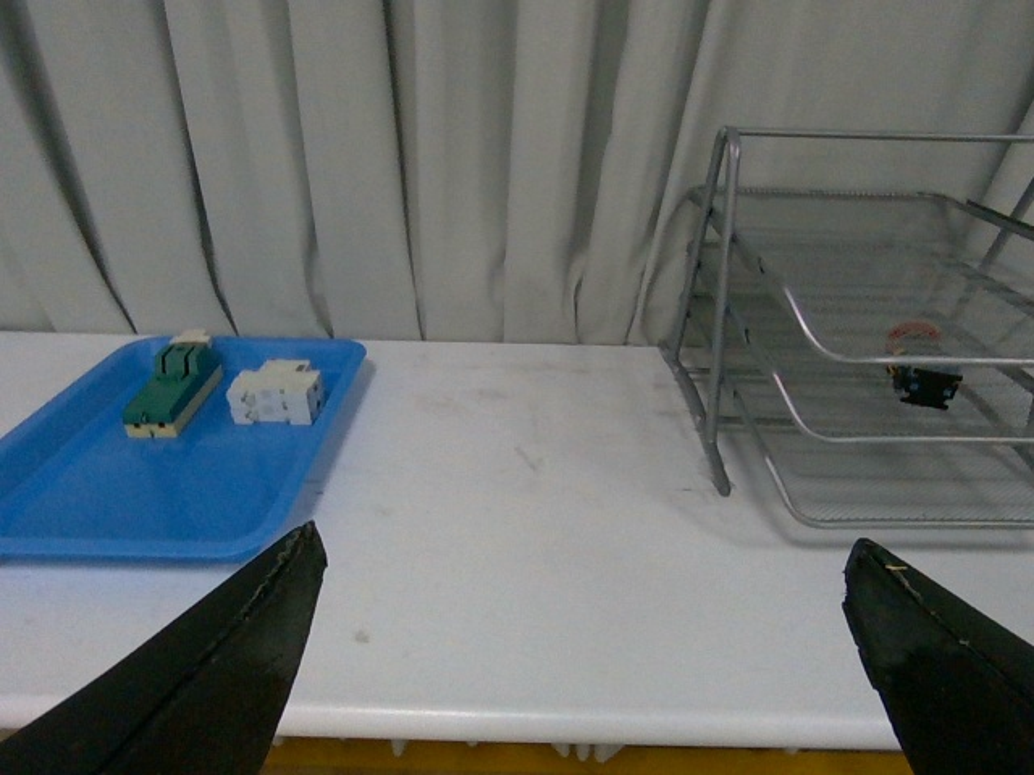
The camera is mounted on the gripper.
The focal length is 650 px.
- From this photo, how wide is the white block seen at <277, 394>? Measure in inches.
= 3.4
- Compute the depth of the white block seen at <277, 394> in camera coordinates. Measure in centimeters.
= 58.8
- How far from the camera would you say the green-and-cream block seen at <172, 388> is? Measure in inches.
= 23.6
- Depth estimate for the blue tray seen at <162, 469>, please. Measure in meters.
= 0.546
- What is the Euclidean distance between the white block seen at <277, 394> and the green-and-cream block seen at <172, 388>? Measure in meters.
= 0.105
